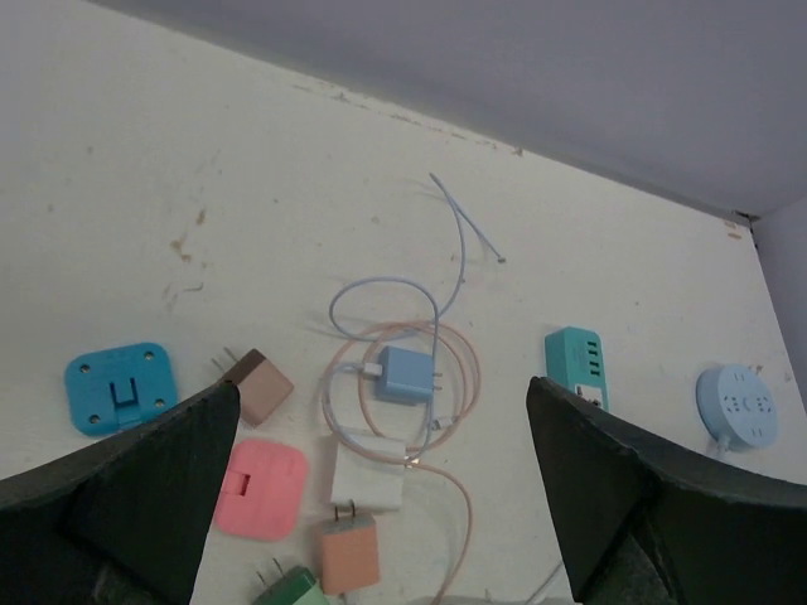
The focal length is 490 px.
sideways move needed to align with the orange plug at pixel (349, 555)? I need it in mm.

Approximately 35mm left.

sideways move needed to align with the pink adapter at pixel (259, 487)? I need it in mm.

Approximately 99mm left.

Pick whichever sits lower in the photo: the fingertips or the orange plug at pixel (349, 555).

The orange plug at pixel (349, 555) is lower in the photo.

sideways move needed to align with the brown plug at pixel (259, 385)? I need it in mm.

Approximately 104mm left.

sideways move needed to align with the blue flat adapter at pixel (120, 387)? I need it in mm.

Approximately 191mm left.

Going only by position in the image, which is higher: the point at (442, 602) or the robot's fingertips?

In the image, the robot's fingertips appear higher than the point at (442, 602).

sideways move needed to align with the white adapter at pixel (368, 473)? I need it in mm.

Approximately 23mm left.

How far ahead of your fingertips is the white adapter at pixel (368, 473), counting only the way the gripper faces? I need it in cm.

7.1cm forward.

